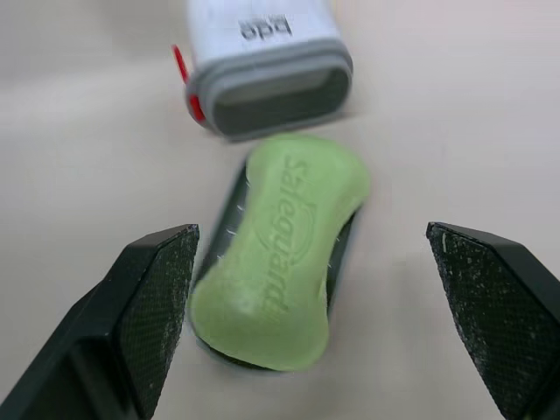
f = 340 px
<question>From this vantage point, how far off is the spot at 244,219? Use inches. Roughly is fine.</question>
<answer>Approx. 5 in</answer>
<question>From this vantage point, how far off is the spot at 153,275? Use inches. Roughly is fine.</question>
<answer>Approx. 3 in</answer>
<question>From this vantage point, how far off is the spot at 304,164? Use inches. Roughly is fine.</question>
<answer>Approx. 5 in</answer>
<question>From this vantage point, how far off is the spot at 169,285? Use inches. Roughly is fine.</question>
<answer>Approx. 3 in</answer>
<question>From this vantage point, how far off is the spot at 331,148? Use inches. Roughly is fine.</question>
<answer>Approx. 5 in</answer>
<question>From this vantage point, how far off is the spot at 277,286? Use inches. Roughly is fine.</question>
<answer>Approx. 4 in</answer>
